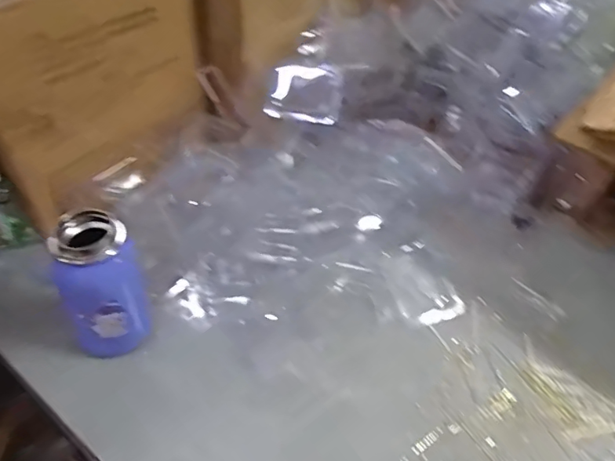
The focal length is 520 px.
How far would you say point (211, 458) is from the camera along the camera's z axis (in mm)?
460

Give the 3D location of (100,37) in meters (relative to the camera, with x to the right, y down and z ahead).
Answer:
(-0.226, -0.211, 0.568)

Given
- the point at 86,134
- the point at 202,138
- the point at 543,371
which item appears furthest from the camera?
the point at 202,138

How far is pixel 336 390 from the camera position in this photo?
1.633 feet

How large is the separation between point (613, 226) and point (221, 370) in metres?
0.549

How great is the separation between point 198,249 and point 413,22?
446mm

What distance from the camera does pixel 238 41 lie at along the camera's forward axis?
0.712 metres

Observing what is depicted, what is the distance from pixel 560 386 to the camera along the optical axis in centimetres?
51.3

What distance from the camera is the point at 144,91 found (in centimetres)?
64.9

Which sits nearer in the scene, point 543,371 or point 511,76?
point 543,371

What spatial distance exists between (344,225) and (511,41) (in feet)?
1.193

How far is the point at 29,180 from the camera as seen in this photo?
58.0cm

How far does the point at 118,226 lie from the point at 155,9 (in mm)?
301

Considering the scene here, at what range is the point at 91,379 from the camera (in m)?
0.510

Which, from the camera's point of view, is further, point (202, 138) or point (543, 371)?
point (202, 138)

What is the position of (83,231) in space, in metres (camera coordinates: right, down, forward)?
(-0.201, 0.001, 0.466)

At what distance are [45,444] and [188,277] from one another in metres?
0.380

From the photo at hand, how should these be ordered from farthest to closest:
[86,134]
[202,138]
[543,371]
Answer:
[202,138] → [86,134] → [543,371]

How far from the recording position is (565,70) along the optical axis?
72.9 centimetres

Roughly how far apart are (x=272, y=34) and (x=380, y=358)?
1.658 feet

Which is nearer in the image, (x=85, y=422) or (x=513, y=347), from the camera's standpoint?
(x=85, y=422)

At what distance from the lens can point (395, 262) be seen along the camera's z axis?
0.604m

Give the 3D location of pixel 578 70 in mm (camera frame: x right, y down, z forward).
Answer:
(379, -223, 727)
